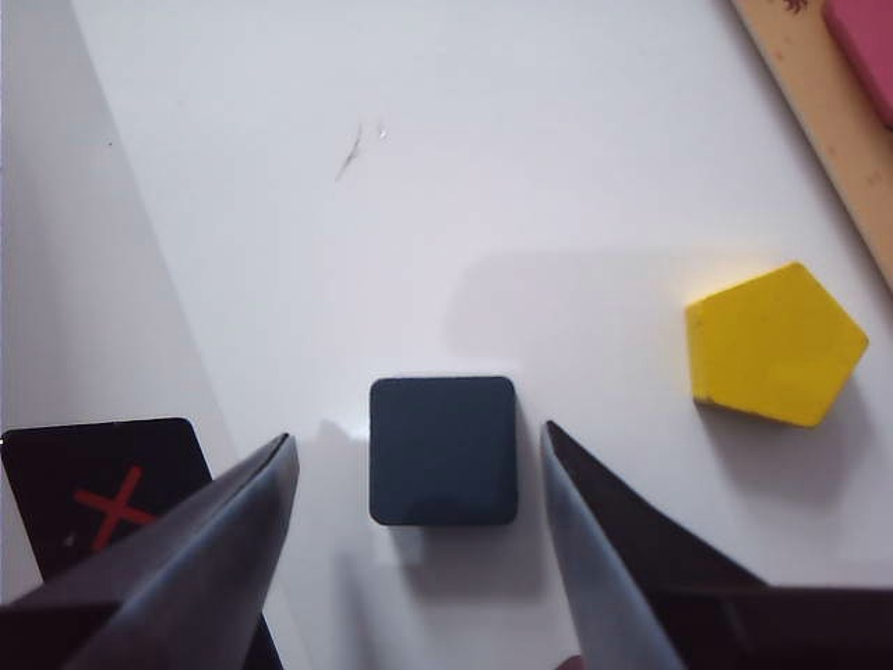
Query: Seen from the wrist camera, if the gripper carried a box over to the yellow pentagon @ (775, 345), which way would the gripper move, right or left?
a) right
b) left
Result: a
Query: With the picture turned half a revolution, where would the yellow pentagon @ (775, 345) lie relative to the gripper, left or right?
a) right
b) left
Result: b
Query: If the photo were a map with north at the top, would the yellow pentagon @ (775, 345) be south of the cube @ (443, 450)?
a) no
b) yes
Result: a
